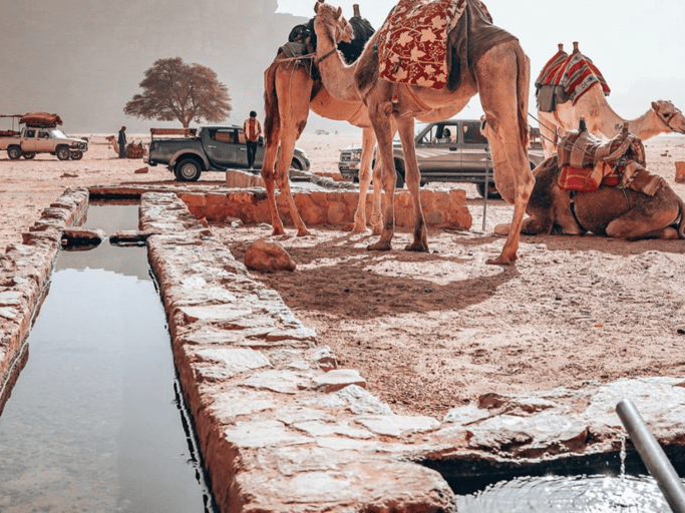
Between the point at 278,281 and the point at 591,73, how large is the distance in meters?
7.63

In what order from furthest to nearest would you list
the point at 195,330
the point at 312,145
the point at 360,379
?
1. the point at 312,145
2. the point at 195,330
3. the point at 360,379

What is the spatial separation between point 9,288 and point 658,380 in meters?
4.11

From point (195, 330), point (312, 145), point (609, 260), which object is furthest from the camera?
point (312, 145)

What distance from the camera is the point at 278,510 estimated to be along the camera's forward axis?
2257 mm

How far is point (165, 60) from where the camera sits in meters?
62.3

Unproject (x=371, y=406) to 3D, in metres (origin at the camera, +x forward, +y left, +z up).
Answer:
(3.20, -0.12, -0.60)

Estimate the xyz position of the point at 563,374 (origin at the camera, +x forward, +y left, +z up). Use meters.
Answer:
(4.32, -1.19, -0.63)

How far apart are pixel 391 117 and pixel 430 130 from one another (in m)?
8.08

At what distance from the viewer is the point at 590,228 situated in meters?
9.95

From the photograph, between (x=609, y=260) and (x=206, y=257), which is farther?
(x=609, y=260)

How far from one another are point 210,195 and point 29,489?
30.2 feet

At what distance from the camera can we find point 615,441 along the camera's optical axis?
2.94 metres

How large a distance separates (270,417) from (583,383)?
66.4 inches

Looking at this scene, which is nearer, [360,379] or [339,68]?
[360,379]

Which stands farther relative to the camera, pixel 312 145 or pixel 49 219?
pixel 312 145

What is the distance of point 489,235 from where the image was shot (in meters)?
10.5

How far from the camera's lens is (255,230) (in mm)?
10901

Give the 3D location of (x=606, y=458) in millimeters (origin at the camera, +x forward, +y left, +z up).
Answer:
(2893, -950, -728)

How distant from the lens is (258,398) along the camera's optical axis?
3234mm

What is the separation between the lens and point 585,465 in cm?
287

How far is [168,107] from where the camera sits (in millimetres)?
61131

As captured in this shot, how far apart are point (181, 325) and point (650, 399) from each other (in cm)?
247
